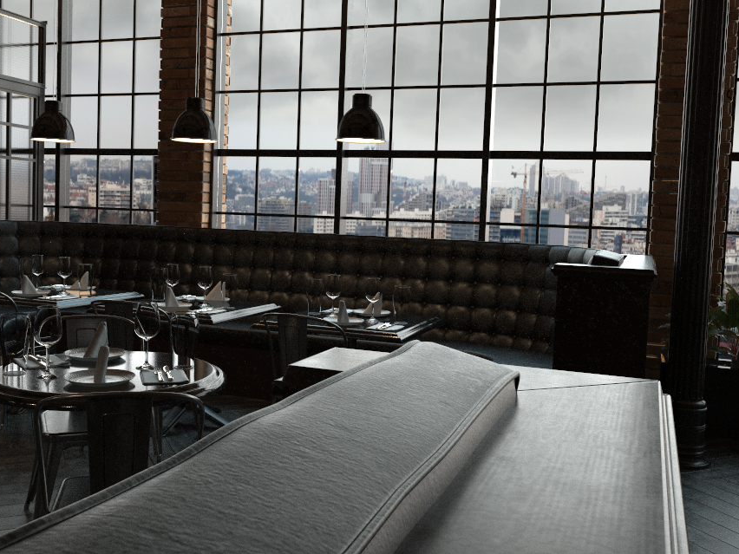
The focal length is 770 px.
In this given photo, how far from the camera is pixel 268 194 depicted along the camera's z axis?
671cm

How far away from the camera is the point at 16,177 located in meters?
7.08

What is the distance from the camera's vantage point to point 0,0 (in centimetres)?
758

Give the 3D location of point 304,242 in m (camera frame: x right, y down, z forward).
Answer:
(-0.51, -0.27, 6.00)

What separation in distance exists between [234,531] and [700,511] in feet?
12.7

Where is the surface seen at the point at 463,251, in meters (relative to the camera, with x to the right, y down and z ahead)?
(0.68, -0.18, 5.56)

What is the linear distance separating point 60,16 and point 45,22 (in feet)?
0.49

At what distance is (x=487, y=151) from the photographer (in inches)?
234

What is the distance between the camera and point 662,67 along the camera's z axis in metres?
5.38

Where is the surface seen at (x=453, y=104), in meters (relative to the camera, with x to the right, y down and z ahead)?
(0.67, -1.37, 6.10)

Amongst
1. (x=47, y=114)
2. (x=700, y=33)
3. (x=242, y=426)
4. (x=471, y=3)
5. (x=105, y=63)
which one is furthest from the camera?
(x=105, y=63)

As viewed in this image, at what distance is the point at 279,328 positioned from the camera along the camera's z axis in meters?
3.86

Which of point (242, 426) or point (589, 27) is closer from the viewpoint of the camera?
point (242, 426)

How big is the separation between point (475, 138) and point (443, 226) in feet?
2.44

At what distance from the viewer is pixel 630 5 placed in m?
5.61

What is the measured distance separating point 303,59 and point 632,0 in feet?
8.72

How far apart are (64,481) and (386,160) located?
4315mm

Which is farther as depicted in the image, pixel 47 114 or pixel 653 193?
pixel 653 193

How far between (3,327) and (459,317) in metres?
3.46

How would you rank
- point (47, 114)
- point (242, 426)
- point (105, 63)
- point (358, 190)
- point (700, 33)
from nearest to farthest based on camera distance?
point (242, 426) → point (700, 33) → point (47, 114) → point (358, 190) → point (105, 63)

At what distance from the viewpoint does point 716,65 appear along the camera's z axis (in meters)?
4.26

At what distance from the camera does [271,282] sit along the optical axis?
6044 mm
